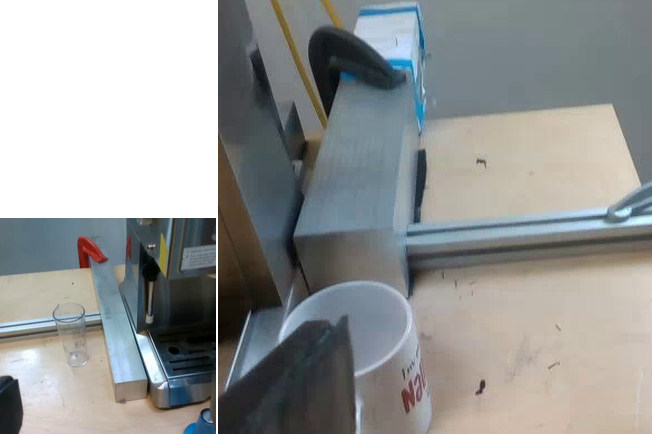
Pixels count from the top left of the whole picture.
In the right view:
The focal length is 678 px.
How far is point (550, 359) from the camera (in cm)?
50.6
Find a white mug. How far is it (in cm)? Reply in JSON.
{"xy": [387, 359], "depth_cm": 39.5}
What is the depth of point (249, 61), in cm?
49.4
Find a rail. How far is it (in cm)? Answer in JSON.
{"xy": [545, 228], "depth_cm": 58.1}
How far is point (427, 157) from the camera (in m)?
0.742
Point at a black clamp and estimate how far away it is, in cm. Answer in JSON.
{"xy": [356, 56], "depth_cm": 72.4}
